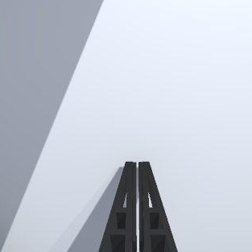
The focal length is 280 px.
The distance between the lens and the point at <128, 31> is 0.116 m.
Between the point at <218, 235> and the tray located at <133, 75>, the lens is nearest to the tray located at <133, 75>.
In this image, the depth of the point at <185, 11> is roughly 0.114 m.
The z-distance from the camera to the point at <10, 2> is 0.110 m.
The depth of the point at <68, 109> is 0.127 m.
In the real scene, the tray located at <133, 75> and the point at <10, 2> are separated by 0.057 m, point to point.
